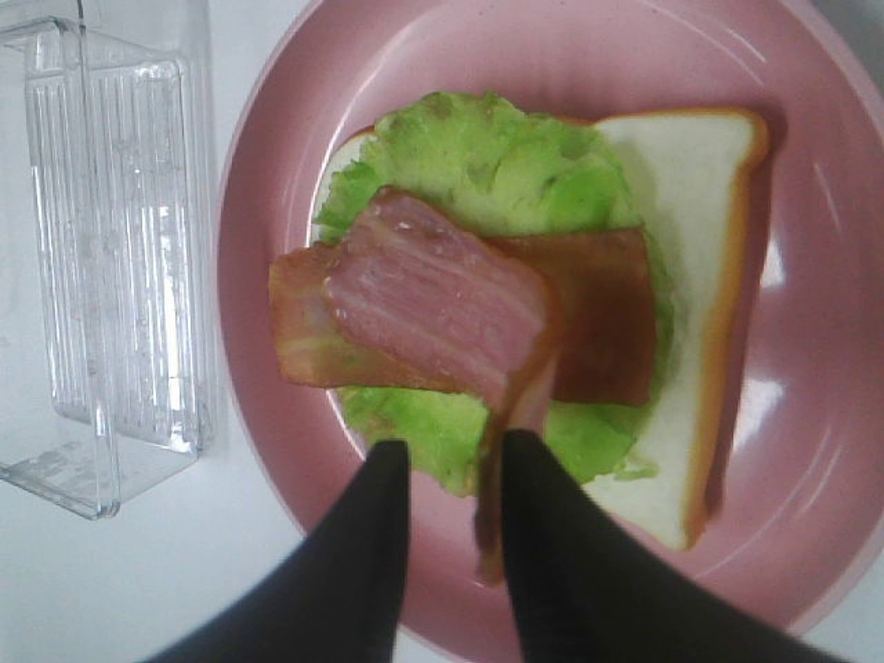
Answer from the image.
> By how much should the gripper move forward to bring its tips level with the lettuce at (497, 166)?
Depth-wise, along the approach, the lettuce at (497, 166) lies in front of the fingers by 0.086m.
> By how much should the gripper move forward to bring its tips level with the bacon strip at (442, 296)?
Depth-wise, along the approach, the bacon strip at (442, 296) lies in front of the fingers by 0.082m.
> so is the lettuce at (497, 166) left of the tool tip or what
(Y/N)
N
